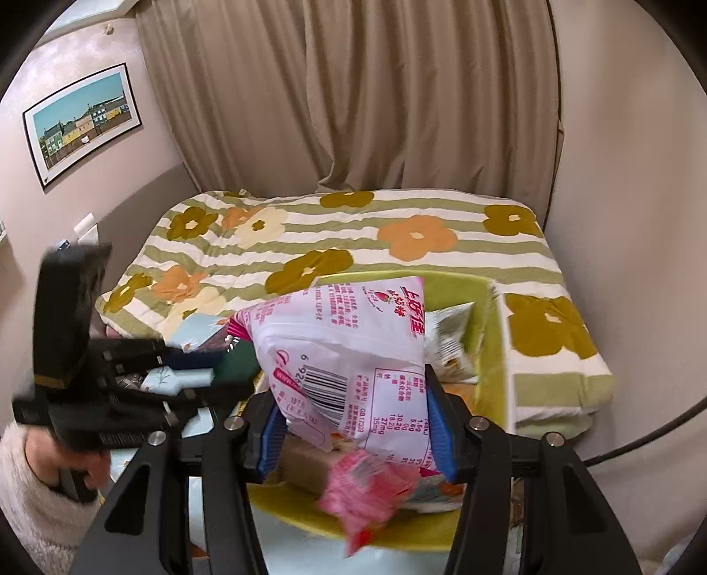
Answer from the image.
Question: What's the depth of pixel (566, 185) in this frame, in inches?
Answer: 32.5in, roughly.

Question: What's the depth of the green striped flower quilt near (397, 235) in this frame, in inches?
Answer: 38.4in, roughly.

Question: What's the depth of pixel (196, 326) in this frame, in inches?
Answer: 21.6in, roughly.

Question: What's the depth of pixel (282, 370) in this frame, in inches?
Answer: 3.4in, roughly.

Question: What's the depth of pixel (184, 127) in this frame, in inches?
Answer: 48.6in, roughly.

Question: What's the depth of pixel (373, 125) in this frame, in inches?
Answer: 43.1in, roughly.

